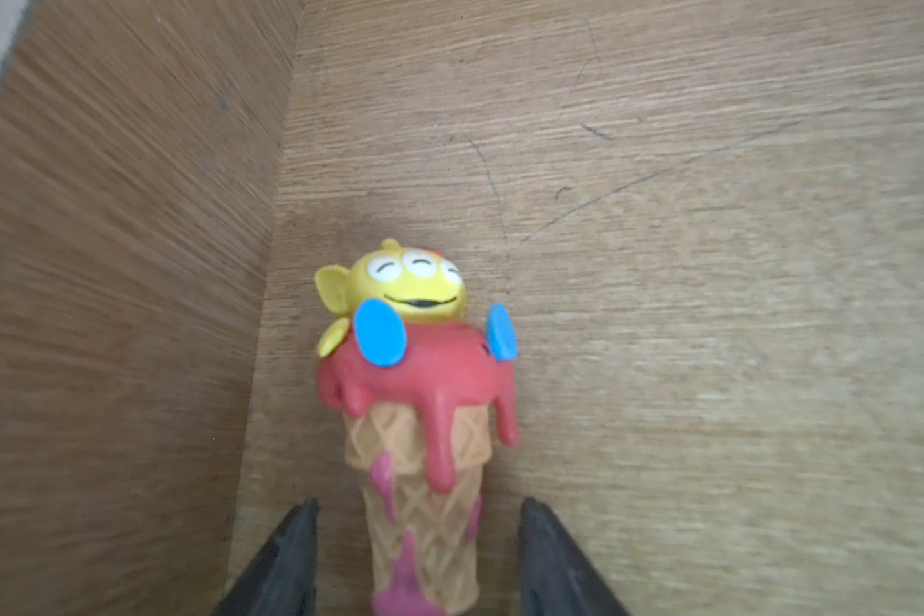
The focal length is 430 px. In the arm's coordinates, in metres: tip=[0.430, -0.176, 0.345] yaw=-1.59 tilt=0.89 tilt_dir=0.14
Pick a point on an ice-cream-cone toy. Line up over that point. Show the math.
Ice-cream-cone toy: pixel (418, 434)
Going straight down, the gripper lands at: (416, 527)
Offset right in the picture ~ 0.006 m
Offset up in the picture ~ 0.015 m
Picture right, in the arm's axes = (cos(yaw), sin(yaw)) = (cos(-1.59), sin(-1.59)) = (-0.019, -1.000)
Picture up, in the arm's axes = (-sin(yaw), cos(yaw)) = (1.000, -0.019)
Move = offset right * picture right + offset up * picture up = 0.006 * (-0.019, -1.000) + 0.015 * (1.000, -0.019) = (0.015, -0.006) m
Goal = tip + move = (0.430, -0.176) + (0.015, -0.006) = (0.445, -0.182) m
Length of the move = sqrt(0.015**2 + (-0.006)**2) = 0.016 m
Lined up before moving (within 0.02 m)? 0.016 < 0.02, so yes
